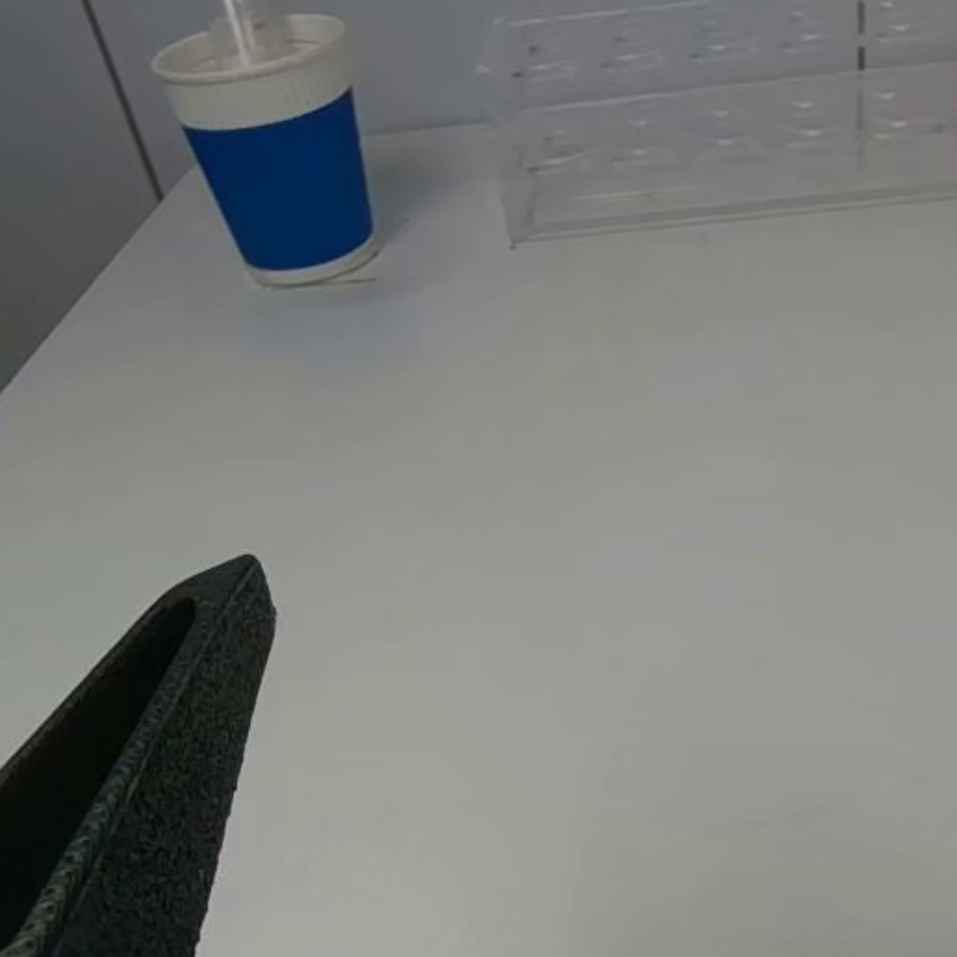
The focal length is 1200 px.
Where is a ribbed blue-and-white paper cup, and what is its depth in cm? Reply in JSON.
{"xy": [266, 117], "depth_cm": 47.1}
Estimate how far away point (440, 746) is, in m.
0.299
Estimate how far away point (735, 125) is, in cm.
54.3
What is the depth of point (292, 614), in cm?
34.6
